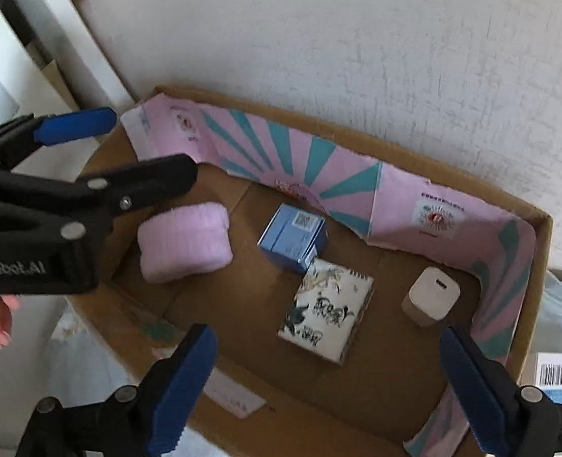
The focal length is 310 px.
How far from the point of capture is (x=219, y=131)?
240mm

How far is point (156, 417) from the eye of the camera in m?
0.064

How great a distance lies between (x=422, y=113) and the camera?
143mm

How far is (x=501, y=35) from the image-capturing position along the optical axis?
82 millimetres

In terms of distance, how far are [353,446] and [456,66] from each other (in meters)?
0.199

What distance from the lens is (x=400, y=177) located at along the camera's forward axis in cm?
15.8

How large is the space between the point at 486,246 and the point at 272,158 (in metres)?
0.161

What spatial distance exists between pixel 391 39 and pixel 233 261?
20.1 cm

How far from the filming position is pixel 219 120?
0.225m

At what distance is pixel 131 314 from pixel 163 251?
5.7 centimetres

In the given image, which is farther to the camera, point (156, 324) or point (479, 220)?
point (156, 324)

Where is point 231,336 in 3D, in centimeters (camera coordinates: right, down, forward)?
(-4.0, 8.2, 22.9)

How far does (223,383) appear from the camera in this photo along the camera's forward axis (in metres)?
0.159

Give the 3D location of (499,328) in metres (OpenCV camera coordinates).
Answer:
(0.108, 0.050, 0.123)

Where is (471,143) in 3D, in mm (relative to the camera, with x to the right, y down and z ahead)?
(97, -47, 137)

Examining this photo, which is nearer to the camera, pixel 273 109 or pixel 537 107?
pixel 537 107

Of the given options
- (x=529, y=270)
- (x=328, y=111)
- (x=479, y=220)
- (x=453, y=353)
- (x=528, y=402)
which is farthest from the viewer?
(x=328, y=111)

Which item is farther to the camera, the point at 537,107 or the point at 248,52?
the point at 248,52

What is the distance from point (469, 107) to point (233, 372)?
0.667ft

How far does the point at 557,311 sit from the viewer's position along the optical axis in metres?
0.168

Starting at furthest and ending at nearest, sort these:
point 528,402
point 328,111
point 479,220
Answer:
point 328,111
point 479,220
point 528,402

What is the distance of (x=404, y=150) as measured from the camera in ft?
0.496

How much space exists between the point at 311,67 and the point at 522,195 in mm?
142
